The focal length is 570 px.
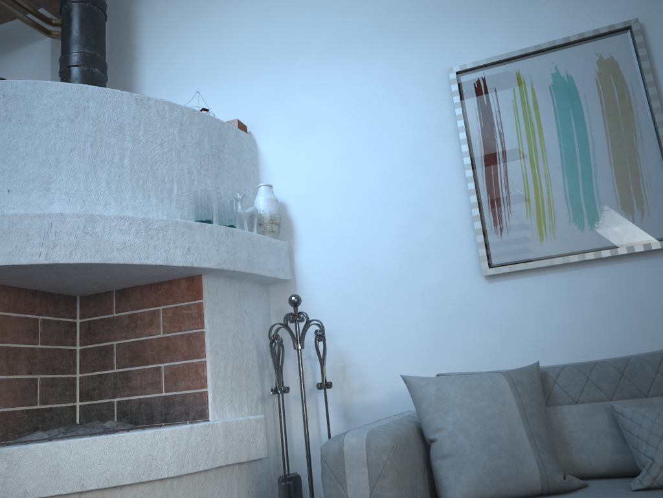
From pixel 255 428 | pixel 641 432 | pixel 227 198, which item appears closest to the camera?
pixel 641 432

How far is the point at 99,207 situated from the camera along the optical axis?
2.69m

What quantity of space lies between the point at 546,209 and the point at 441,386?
1.28m

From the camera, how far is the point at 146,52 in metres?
4.05

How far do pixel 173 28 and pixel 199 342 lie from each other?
2355 mm

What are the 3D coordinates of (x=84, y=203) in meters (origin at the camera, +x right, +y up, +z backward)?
(-1.15, 0.21, -2.66)

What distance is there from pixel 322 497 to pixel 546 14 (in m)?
2.86

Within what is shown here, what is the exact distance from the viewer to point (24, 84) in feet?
8.90

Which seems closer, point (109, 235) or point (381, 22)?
point (109, 235)

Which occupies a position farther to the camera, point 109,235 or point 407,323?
point 407,323

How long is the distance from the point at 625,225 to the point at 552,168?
441 mm

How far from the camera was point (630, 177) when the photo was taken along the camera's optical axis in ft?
9.16

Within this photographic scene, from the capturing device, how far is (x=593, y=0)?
305 cm

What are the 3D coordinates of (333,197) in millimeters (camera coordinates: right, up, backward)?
(9, 300, -3346)

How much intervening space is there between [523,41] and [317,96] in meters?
1.21

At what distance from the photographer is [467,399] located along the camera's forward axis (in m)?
2.01

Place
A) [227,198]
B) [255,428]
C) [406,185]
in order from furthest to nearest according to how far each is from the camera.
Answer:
[406,185], [227,198], [255,428]

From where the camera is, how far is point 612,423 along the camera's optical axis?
2045mm

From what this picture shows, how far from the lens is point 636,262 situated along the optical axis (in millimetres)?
2744

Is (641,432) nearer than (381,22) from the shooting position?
Yes

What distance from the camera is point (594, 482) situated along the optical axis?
6.51 ft

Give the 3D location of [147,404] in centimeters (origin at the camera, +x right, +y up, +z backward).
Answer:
(-91, -77, -285)

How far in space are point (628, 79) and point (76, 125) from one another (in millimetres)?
2725
